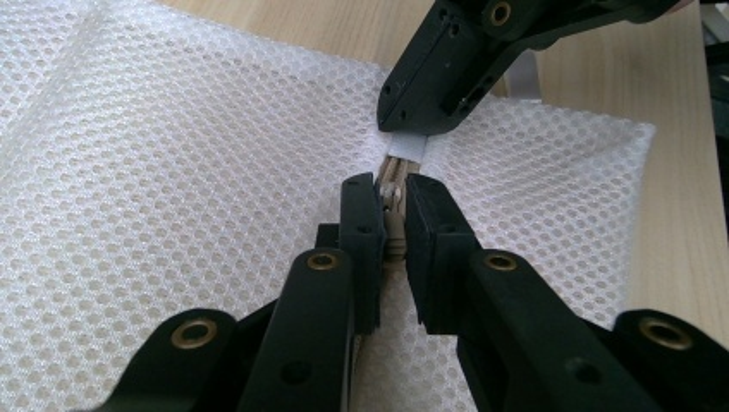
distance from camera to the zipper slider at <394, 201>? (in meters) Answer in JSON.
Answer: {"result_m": 0.109}
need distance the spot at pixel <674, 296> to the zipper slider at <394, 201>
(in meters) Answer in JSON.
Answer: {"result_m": 0.100}
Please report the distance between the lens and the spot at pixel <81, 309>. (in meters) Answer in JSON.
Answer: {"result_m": 0.100}
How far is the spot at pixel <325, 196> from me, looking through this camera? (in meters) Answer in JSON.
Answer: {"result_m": 0.120}
